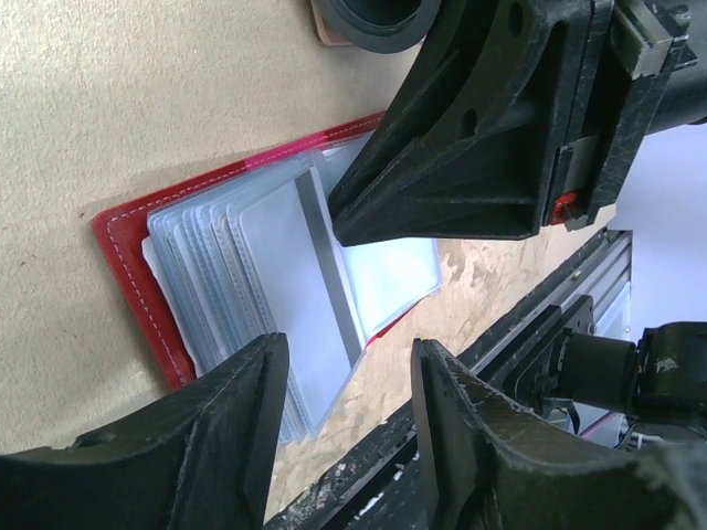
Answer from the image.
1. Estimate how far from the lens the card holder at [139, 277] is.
14.6 centimetres
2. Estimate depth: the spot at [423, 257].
24.6 centimetres
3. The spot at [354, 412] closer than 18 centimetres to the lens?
No
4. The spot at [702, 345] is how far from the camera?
34.5 centimetres
